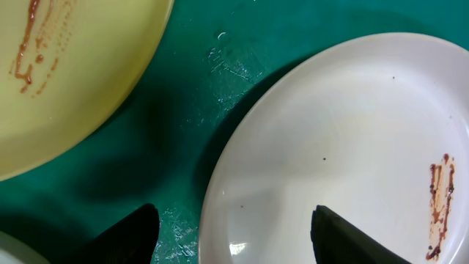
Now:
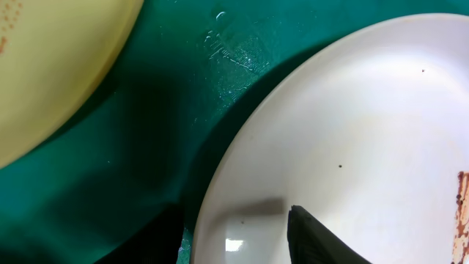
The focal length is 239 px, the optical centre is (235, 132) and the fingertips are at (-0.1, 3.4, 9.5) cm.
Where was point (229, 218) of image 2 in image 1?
[230, 203]
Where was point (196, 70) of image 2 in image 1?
[202, 80]
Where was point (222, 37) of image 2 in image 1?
[223, 53]
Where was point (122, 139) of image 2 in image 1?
[142, 137]
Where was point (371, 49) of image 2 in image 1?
[345, 62]
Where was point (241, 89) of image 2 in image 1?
[239, 95]
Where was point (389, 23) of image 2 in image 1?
[358, 41]
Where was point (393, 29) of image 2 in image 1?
[363, 46]
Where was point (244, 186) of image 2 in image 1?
[242, 175]
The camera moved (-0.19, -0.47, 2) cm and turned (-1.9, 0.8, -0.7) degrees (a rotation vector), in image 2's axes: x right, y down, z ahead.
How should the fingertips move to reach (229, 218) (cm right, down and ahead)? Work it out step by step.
Match in image 1: (230, 203)
Lens distortion: small
Without the rotation = (230, 203) rotated by (1.9, -0.8, 0.7) degrees = (226, 194)
Disparity in y = 194 - 218 = -24 px
Pixels from centre = 194 - 132 = 62 px
Depth = (focal length * move down - pixels from centre * move ahead) / disparity = (239 * (-0.47) - 62 * 2) / (-24) = (-112.33 - 124) / (-24) = -236.33 / (-24) = 9.8 cm
Right of the camera = (x - centre x) * depth / focal length = (229 - 235) * 9.8 / 239 = -0.2 cm
Down from the camera = (y - centre y) * depth / focal length = (218 - 132) * 9.8 / 239 = 3.5 cm
Offset = (right, down, depth) - fingertips = (-0.2, 3.5, 9.8) - (-0.1, 3.4, 9.5) = (-0.1, 0.1, 0.3) cm
Between the fingers? yes
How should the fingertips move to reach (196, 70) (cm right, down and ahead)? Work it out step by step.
Match in image 1: (202, 80)
Lens distortion: small
Without the rotation = (202, 80) rotated by (1.9, -0.8, 0.7) degrees = (199, 71)
Disparity in x = 199 - 196 = 3 px, too small to triangulate
Depth: about 8.9 cm
Right of the camera = (x - centre x) * depth / focal length = (196 - 235) * 8.9 / 239 = -1.5 cm
Down from the camera = (y - centre y) * depth / focal length = (70 - 132) * 8.9 / 239 = -2.3 cm
Offset = (right, down, depth) - fingertips = (-1.5, -2.3, 8.9) - (-0.1, 3.4, 9.5) = (-1.4, -5.7, -0.6) cm
Between the fingers? no
